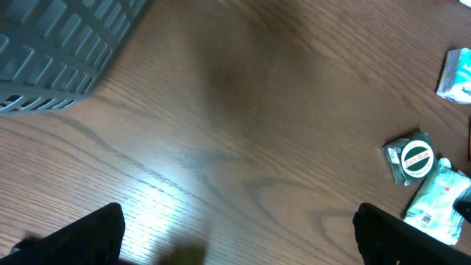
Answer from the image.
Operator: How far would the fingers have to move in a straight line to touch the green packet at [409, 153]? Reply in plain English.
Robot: It measures 363mm.
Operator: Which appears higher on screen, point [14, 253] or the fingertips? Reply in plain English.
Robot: The fingertips are higher in the 2D image.
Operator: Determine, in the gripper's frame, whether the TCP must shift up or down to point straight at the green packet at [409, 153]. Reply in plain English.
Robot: Go down.
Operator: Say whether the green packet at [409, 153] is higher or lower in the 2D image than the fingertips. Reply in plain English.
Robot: The green packet at [409, 153] is higher in the 2D image.
